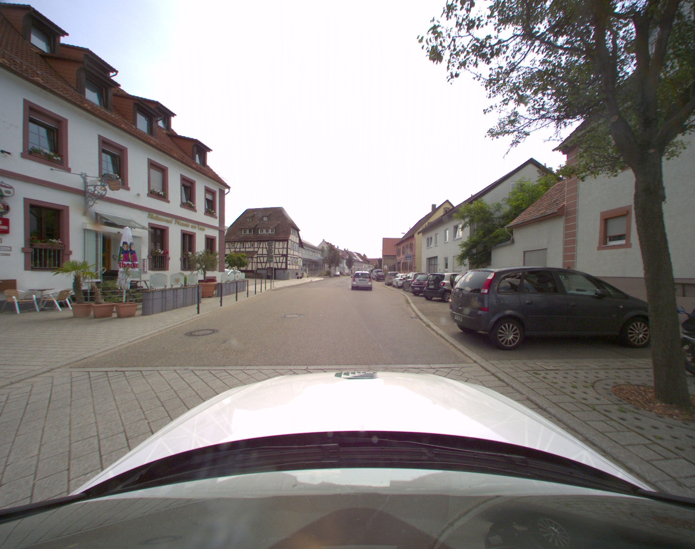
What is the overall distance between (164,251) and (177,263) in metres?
1.13

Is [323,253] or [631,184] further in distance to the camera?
[323,253]

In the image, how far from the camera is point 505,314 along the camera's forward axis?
5.02 metres

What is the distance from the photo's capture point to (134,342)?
5.68 meters

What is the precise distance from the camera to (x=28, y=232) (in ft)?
29.5

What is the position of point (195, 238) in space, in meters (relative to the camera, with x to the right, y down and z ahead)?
(-10.27, -2.19, 17.04)

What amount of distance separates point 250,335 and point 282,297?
31.7 feet

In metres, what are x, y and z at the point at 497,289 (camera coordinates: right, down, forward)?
(2.83, 0.32, 5.07)

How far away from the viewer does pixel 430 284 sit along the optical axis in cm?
1424

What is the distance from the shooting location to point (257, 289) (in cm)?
2136

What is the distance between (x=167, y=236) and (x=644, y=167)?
18218 mm

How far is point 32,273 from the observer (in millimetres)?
9110

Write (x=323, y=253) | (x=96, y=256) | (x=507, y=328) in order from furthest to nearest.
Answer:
(x=323, y=253)
(x=96, y=256)
(x=507, y=328)

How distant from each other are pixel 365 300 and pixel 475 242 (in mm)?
9779

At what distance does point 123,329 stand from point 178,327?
1.19 metres

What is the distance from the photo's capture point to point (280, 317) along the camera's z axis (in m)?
8.76

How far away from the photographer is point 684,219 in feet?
24.4

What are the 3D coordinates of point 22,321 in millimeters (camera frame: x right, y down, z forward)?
(-9241, 1340, 7283)

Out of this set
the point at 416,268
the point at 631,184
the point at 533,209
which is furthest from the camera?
the point at 416,268

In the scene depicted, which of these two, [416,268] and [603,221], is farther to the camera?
[416,268]

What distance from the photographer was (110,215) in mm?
11668

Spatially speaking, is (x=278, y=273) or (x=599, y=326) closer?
(x=599, y=326)

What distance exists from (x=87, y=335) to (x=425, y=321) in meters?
8.63
